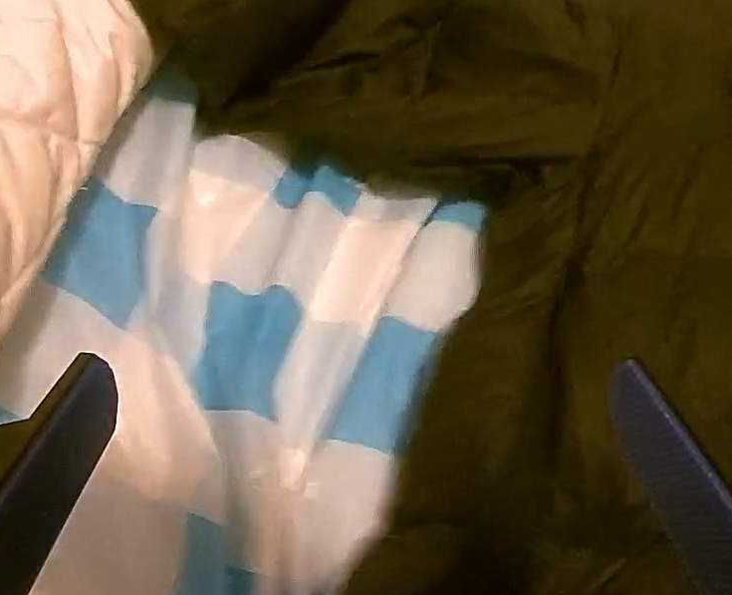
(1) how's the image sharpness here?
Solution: It's fairly soft and blurry, with little fine detail.
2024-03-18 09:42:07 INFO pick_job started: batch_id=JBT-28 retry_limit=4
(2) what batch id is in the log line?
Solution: JBT-28
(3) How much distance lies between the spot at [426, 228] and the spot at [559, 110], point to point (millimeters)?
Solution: 82 mm
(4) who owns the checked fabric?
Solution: can't tell from the photo
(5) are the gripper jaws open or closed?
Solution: open
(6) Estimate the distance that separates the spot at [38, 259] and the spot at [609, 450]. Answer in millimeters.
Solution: 202 mm
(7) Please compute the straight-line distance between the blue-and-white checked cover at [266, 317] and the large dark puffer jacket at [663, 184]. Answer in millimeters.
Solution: 173 mm
